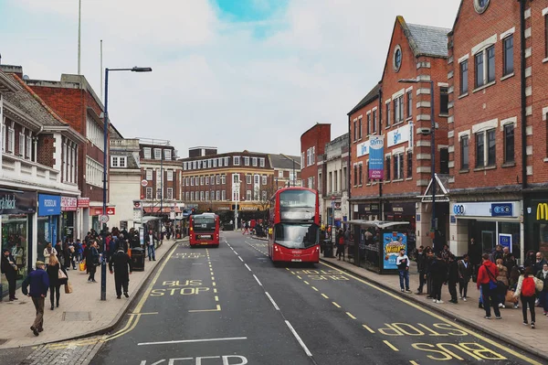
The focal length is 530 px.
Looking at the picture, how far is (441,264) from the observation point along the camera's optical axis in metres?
17.0

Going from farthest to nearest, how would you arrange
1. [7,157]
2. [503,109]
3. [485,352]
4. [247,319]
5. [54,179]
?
[54,179], [503,109], [7,157], [247,319], [485,352]

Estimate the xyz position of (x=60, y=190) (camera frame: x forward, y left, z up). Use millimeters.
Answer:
(26734, 10805, -416)

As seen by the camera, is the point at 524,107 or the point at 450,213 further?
the point at 450,213

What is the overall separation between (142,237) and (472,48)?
66.8ft

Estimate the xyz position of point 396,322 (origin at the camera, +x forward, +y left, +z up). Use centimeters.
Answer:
(1422, -331, -377)

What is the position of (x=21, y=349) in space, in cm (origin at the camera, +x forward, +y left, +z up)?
(1127, 540, -357)

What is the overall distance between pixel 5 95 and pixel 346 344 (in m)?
21.7

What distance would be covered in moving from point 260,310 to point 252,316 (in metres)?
1.03

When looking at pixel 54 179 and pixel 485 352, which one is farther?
pixel 54 179

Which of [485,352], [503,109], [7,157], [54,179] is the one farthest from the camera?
[54,179]

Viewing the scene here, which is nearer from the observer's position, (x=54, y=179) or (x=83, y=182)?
(x=54, y=179)

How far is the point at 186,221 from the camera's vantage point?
7694cm

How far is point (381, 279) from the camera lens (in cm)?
2288

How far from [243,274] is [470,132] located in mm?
12671

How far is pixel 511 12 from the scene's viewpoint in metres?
21.4

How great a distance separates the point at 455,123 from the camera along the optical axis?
26297mm

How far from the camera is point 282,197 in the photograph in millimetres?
28172

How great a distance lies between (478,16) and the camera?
2411 centimetres

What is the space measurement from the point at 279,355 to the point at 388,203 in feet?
87.2

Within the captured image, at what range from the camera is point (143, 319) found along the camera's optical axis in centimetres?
1472

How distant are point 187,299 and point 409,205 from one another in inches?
744

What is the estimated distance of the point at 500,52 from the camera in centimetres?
2227
